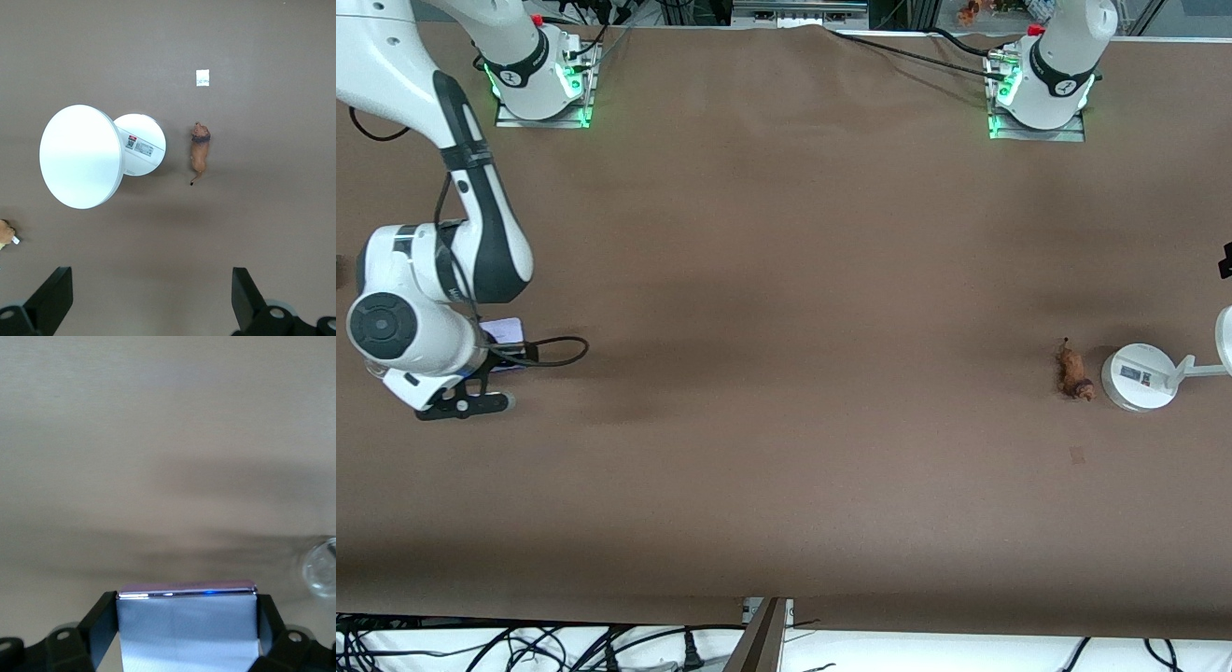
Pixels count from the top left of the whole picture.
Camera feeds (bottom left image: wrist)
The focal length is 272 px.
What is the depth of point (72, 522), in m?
0.22
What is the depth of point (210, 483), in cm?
22.5
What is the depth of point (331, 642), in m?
0.29
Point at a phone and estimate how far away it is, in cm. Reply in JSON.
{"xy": [187, 626], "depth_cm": 13.8}
